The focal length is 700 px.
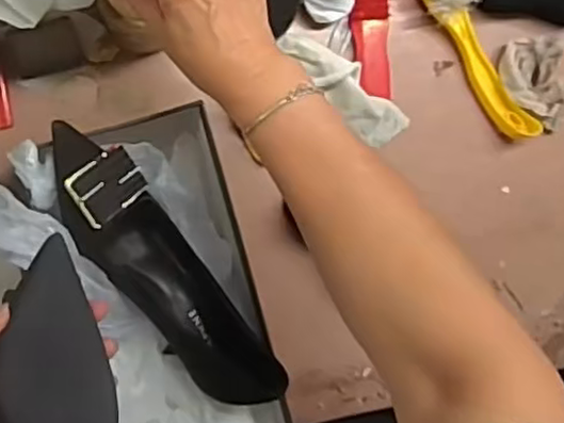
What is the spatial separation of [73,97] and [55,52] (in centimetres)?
4.3

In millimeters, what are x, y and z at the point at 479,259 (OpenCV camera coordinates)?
(180, 43, 725)

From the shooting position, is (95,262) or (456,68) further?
(456,68)

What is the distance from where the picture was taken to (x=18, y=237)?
483 millimetres

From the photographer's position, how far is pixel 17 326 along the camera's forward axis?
0.391m

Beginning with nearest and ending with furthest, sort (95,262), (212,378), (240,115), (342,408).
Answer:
(240,115)
(95,262)
(212,378)
(342,408)

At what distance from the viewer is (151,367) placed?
22.28 inches

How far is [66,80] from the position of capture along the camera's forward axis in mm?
598

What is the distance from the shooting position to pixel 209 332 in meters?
0.583

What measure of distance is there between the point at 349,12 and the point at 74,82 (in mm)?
262

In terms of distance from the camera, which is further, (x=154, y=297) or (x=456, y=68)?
(x=456, y=68)

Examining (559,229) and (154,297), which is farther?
(559,229)

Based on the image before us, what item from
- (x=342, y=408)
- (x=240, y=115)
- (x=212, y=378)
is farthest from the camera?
(x=342, y=408)

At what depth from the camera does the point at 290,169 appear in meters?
0.424

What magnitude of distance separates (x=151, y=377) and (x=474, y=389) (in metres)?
0.275

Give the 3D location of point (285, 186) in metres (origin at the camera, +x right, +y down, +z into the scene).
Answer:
(0.000, -0.015, 0.429)

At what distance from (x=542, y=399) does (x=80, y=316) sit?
9.71 inches

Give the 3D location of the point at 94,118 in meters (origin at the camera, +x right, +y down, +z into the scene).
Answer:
(-0.170, -0.084, 0.615)

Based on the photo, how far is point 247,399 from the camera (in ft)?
1.885

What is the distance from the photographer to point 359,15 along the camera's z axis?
0.664 meters

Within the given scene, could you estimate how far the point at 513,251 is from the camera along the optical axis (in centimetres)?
72.4

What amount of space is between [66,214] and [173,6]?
0.190 m

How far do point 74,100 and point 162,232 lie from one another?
14.6cm
